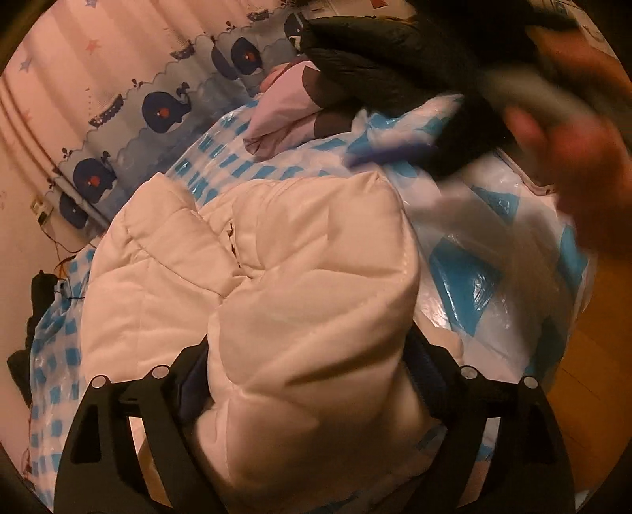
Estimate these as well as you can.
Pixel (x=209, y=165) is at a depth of 659 mm.
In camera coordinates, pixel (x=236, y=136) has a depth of 683 mm.
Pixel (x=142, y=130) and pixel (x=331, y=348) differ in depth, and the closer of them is pixel (x=331, y=348).
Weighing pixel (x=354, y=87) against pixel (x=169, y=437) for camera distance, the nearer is pixel (x=169, y=437).
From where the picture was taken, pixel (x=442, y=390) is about 64 mm away.
